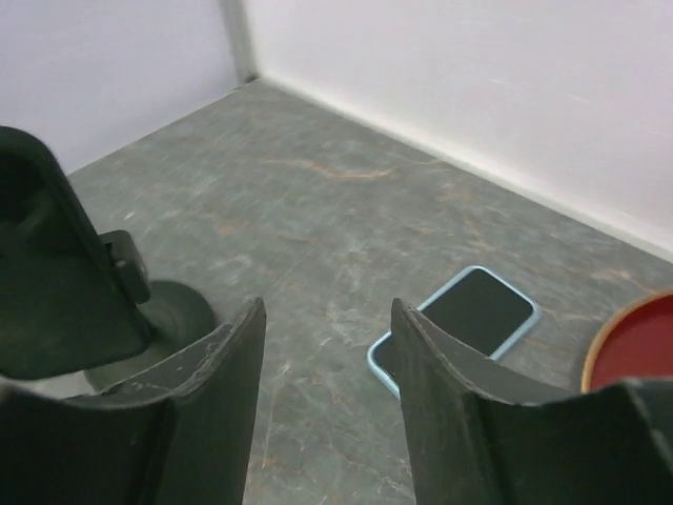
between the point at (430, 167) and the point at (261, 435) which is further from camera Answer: The point at (430, 167)
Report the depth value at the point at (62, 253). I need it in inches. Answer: 6.7 inches
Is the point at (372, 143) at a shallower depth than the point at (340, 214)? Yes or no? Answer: No
